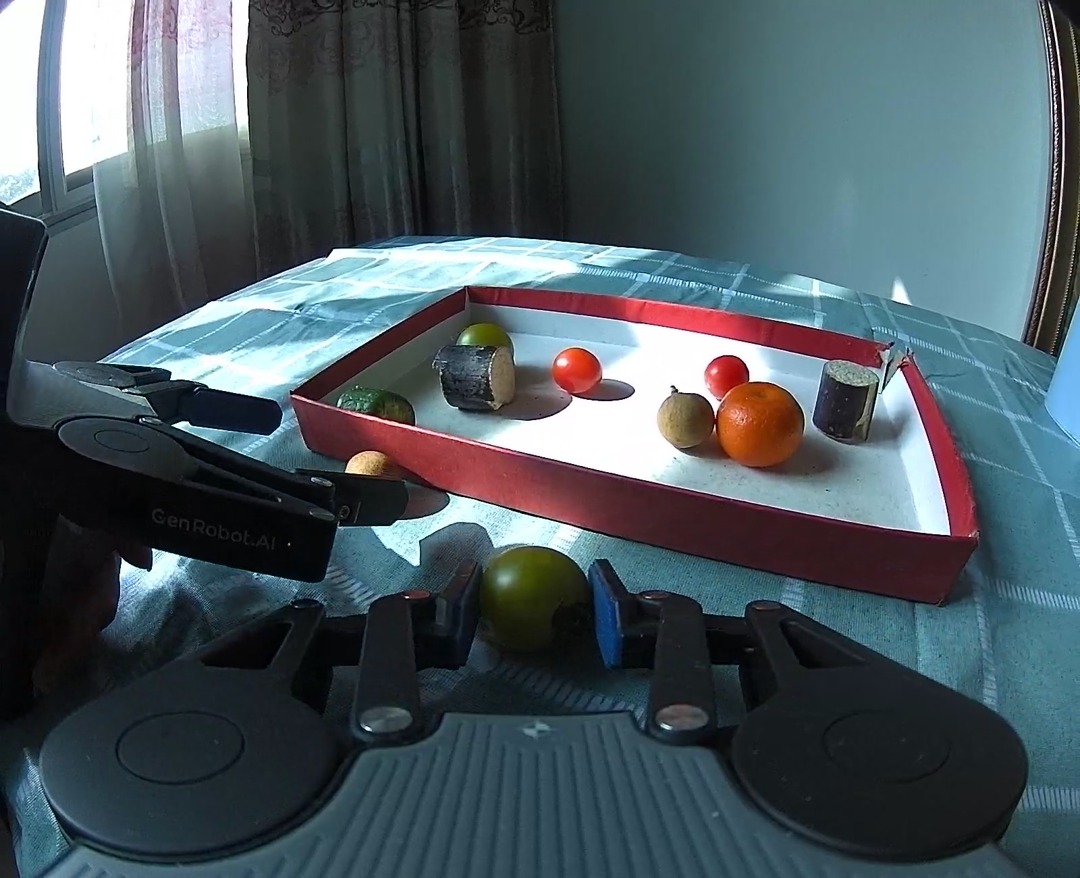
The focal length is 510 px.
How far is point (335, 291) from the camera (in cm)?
50.5
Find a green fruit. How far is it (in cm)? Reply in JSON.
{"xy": [384, 404], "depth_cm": 23.3}
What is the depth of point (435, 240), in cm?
72.1
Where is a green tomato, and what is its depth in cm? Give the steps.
Pixel: (530, 583)
Endpoints: (489, 631), (567, 557)
Span in the image = √((567 - 489)² + (631 - 557)²) = 108 px
Real span ≈ 2.9 cm
Distance = focal length · real span / span in the image = 510 · 2.9 / 108 = 13.7 cm
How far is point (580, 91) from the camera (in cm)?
108.7
